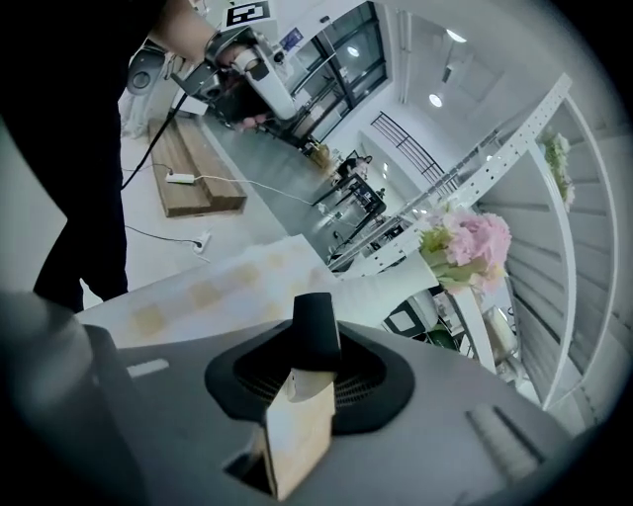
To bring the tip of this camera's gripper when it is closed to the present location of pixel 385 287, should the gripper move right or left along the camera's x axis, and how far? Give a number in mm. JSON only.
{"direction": "right", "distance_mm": 112}

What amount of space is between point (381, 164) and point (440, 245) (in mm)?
6362

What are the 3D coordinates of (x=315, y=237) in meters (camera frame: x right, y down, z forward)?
(0.027, -0.113, 1.593)

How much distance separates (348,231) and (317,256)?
2.144 m

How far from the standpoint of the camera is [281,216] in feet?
4.583

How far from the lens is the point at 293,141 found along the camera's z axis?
4.273 metres

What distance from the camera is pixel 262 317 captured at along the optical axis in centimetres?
19.7

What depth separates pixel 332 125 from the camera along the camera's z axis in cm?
469.0

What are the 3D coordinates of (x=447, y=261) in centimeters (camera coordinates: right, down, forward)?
(15.6, 1.5, 13.8)

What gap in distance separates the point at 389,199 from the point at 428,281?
6.071m

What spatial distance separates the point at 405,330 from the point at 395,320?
3.35 inches

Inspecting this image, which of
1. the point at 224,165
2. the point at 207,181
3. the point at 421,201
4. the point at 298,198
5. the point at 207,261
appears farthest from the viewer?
the point at 298,198

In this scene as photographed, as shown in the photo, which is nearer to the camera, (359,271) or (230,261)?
(230,261)

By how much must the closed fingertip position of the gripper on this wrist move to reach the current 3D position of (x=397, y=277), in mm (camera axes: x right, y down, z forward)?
(126, -12, 86)

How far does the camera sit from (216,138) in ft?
4.732

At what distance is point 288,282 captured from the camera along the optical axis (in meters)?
0.275

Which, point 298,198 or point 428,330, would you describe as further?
point 298,198

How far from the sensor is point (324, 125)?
447.9 cm

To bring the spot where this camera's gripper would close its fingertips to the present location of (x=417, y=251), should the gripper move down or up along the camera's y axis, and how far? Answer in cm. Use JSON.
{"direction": "up", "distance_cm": 4.8}

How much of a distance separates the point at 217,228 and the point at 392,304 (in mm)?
1287

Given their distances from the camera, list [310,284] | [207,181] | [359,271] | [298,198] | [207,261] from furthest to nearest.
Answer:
1. [298,198]
2. [207,181]
3. [207,261]
4. [359,271]
5. [310,284]

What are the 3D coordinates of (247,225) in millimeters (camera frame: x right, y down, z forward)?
(-608, -211, 1339)

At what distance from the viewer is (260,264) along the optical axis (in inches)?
10.02

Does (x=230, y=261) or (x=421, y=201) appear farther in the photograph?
(x=421, y=201)

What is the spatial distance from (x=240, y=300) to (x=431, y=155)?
690.7cm

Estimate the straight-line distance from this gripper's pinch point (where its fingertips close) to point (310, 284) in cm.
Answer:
20.8

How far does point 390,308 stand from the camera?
0.654 feet
